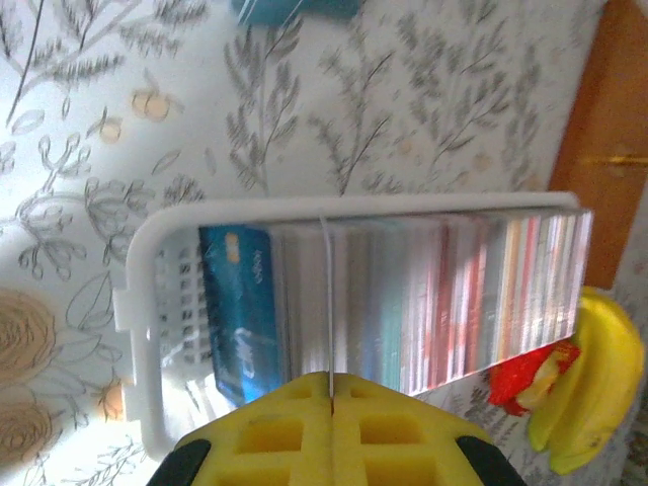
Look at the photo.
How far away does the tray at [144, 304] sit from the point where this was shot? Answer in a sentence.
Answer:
Looking through the camera, the tray at [144, 304] is about 13.1 cm away.
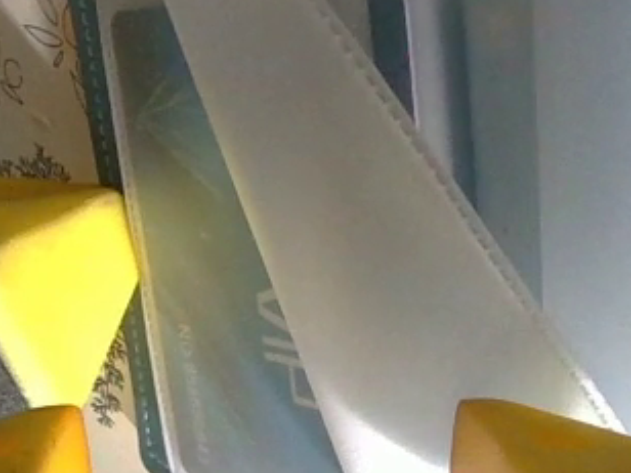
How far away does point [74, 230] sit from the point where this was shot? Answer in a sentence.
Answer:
Looking through the camera, point [74, 230] is about 13.0 cm away.
